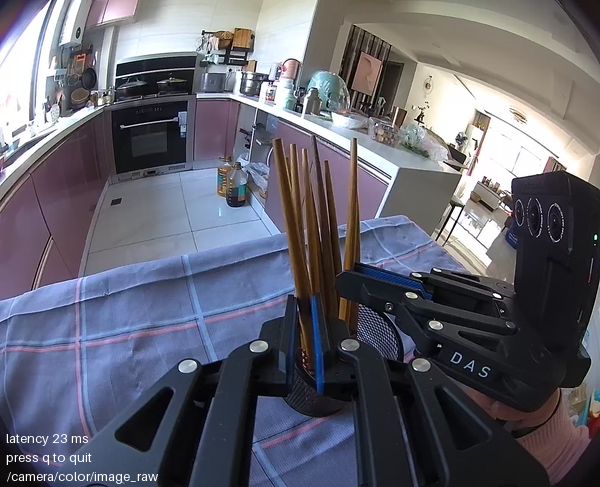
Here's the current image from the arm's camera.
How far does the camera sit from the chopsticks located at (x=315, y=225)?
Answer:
0.16 meters
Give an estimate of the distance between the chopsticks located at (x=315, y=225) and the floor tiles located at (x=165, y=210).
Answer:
1.77 meters
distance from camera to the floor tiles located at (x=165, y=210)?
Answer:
1.55 meters
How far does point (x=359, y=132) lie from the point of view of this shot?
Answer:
0.97 meters
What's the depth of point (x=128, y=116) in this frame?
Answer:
1.39 meters
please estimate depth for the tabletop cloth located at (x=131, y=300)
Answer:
0.22 meters
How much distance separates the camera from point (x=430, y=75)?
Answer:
3.23 meters
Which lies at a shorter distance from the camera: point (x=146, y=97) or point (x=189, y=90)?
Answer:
Point (x=146, y=97)
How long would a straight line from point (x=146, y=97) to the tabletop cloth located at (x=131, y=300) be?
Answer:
2.19 meters
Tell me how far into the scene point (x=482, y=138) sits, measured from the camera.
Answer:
4.25 meters
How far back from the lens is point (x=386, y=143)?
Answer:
0.88 meters
